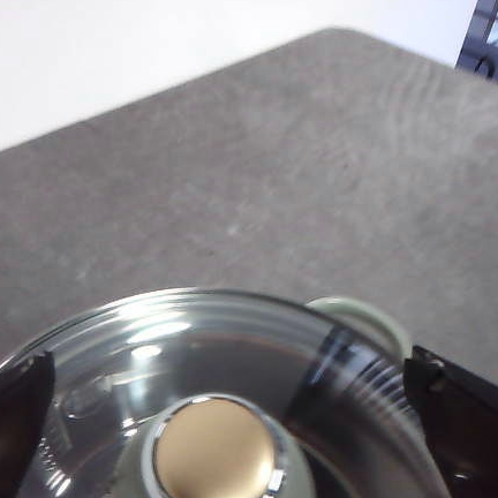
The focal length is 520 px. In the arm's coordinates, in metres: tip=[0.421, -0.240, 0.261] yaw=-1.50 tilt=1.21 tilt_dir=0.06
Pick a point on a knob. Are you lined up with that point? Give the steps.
Knob: pixel (213, 458)
Where the gripper would land if it went straight down: (228, 474)
Error right in the picture: about -0.005 m
Error up in the picture: about 0.005 m
Picture right, in the arm's axes = (cos(yaw), sin(yaw)) = (cos(-1.50), sin(-1.50)) = (0.071, -0.997)
Picture up, in the arm's axes = (-sin(yaw), cos(yaw)) = (0.997, 0.071)
Move = error right * picture right + error up * picture up = -0.005 * (0.071, -0.997) + 0.005 * (0.997, 0.071) = (0.005, 0.005) m
Target = tip + move = (0.421, -0.240) + (0.005, 0.005) = (0.426, -0.235) m
Length of the move = sqrt(0.005^2 + 0.005^2) = 0.007 m
Lined up (within 0.02 m)? 0.007 < 0.02, so yes
